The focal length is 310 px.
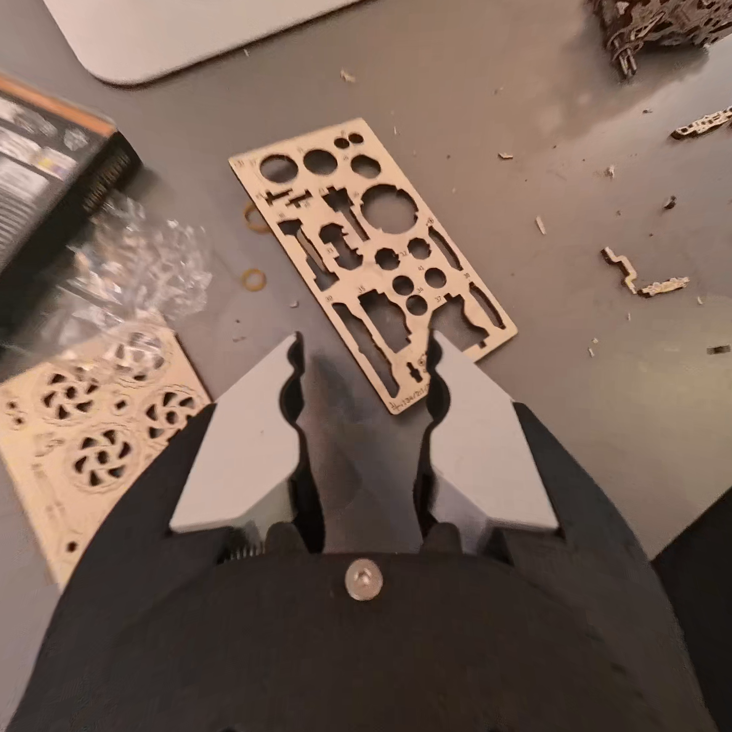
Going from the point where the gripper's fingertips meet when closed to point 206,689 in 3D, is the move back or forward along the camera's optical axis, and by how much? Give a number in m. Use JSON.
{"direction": "back", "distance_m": 0.113}

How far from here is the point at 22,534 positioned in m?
0.139

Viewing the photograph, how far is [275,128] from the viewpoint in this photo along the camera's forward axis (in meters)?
0.194

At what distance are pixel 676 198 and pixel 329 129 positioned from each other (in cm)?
23.2

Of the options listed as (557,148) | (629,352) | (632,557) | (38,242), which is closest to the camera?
(632,557)

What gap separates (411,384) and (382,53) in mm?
233

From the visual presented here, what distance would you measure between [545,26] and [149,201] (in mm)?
306

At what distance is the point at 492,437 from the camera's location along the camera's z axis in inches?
3.13

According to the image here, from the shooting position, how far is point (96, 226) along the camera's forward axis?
166 millimetres

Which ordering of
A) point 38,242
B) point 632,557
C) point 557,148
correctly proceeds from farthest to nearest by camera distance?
point 557,148 → point 38,242 → point 632,557

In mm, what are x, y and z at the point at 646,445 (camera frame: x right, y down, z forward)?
(155, 44, 170)

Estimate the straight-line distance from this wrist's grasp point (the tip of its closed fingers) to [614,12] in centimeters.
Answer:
30.4

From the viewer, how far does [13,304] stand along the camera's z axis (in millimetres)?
150

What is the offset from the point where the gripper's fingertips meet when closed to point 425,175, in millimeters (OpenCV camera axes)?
(38, -105, 43)

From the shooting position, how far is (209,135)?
0.622 ft

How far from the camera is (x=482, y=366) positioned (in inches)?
6.79

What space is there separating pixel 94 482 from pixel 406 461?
0.490 ft

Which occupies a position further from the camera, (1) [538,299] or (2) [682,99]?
(2) [682,99]

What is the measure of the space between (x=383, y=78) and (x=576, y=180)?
14.6 centimetres

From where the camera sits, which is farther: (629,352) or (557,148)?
(557,148)

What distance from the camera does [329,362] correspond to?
16.7 centimetres

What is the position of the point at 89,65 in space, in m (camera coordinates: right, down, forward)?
(-0.170, -0.184, 0.188)

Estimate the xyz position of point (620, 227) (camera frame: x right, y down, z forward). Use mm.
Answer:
(164, -89, 197)

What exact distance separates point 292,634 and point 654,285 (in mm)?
248

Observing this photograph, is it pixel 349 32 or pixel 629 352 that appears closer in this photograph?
pixel 629 352

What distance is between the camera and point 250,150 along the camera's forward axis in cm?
19.0

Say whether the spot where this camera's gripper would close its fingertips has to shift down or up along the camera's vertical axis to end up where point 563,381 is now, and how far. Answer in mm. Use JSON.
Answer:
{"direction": "down", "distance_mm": 24}
